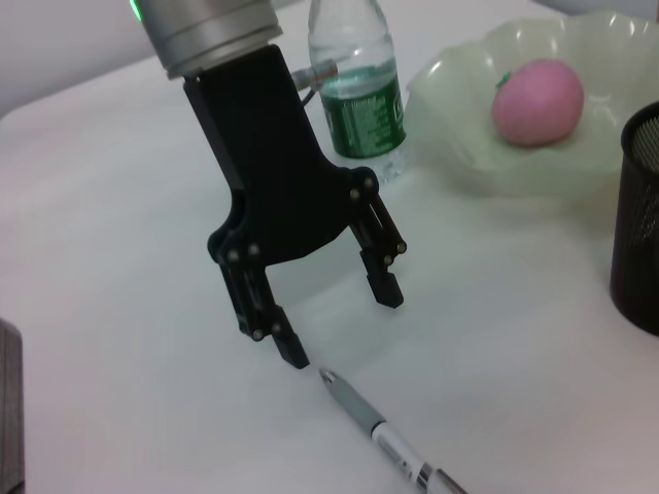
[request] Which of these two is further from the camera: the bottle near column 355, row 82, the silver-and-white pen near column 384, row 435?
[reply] the bottle
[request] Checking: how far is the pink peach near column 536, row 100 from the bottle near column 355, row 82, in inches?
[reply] ~5.2 in
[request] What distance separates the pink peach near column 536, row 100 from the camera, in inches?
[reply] ~17.7 in
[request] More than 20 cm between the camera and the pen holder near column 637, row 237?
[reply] yes
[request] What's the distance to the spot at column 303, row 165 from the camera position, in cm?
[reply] ~28.5 cm
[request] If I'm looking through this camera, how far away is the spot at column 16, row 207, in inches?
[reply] ~23.3 in
